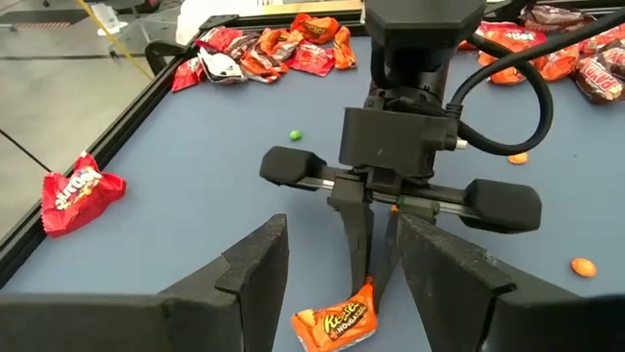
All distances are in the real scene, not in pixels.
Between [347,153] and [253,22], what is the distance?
1.643ft

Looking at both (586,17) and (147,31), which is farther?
(147,31)

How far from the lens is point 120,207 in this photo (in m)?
0.324

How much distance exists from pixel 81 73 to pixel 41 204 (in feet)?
9.899

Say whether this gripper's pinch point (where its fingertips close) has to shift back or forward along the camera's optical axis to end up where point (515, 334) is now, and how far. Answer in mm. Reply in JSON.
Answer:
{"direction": "back", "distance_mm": 58}

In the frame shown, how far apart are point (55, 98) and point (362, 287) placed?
3035 mm

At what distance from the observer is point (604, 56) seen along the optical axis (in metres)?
0.380

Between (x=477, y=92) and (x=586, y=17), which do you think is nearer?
(x=477, y=92)

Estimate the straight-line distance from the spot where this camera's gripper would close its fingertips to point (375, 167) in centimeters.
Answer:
11.2

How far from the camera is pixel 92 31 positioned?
3.280 metres

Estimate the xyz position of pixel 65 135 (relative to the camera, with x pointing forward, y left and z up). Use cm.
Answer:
(201.6, 160.4, 28.0)

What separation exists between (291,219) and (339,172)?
0.258 feet

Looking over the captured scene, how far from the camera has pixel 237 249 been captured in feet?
0.255

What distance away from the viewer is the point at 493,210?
18.7 cm

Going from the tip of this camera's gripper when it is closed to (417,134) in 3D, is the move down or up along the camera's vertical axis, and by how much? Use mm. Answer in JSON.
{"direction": "up", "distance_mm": 43}

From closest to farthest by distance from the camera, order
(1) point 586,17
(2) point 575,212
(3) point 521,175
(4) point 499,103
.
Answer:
(2) point 575,212
(3) point 521,175
(4) point 499,103
(1) point 586,17

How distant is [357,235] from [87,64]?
3416mm

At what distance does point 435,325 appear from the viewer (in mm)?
80

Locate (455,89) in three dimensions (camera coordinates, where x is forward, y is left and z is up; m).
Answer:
(0.396, -0.177, 0.112)

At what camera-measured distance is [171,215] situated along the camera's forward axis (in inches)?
12.15

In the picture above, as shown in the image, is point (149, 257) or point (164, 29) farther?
point (164, 29)

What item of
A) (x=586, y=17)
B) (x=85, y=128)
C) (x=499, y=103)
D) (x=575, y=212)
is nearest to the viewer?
(x=575, y=212)

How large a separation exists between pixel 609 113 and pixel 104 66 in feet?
10.773

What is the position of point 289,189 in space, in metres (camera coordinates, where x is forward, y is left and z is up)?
(0.315, 0.025, -0.010)

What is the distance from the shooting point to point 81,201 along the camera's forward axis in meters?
0.306

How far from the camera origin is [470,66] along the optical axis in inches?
16.78

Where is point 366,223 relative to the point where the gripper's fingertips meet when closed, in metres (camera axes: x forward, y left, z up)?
(0.111, -0.026, -0.012)
